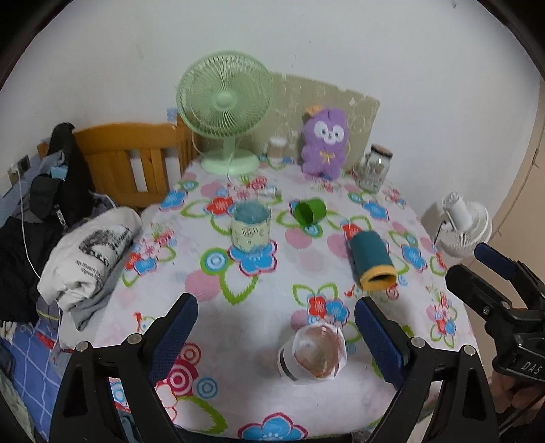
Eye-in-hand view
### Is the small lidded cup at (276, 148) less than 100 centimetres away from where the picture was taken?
Yes.

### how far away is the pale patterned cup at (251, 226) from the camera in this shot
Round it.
Approximately 31 centimetres.

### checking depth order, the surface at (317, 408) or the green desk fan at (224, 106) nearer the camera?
The surface at (317, 408).

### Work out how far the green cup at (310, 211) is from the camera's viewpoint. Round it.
Approximately 43 centimetres.

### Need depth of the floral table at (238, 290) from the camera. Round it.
Approximately 30 centimetres.

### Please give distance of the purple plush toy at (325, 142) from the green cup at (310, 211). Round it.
Approximately 25 centimetres.

